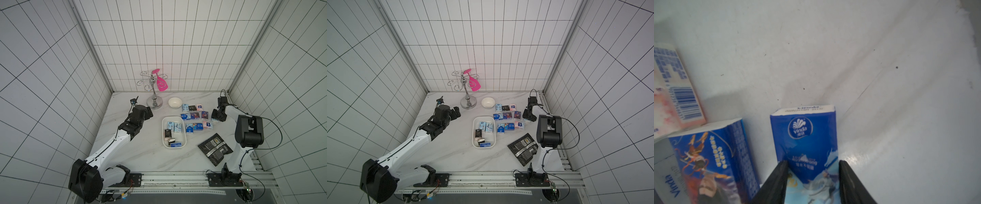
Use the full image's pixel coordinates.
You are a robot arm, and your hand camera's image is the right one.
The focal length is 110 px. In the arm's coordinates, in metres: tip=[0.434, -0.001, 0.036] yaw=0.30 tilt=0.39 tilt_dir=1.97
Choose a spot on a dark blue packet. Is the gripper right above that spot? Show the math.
Dark blue packet: pixel (804, 138)
Going straight down, the gripper lands at: (814, 167)
Gap right in the image ≈ -0.006 m
Gap up in the image ≈ 0.028 m
Image right, in the arm's axes = (cos(yaw), sin(yaw)) = (cos(0.30), sin(0.30)) = (0.955, 0.296)
Image up, in the arm's axes = (-sin(yaw), cos(yaw)) = (-0.296, 0.955)
Move = gap right · image right + gap up · image up = -0.006 · (0.955, 0.296) + 0.028 · (-0.296, 0.955) = (-0.014, 0.025) m
Goal = tip + move = (0.434, -0.001) + (-0.014, 0.025) = (0.420, 0.024) m
Length of the move = √((-0.014)² + 0.025²) = 0.029 m
Lined up (within 0.02 m)? 0.029 ≥ 0.02, so no
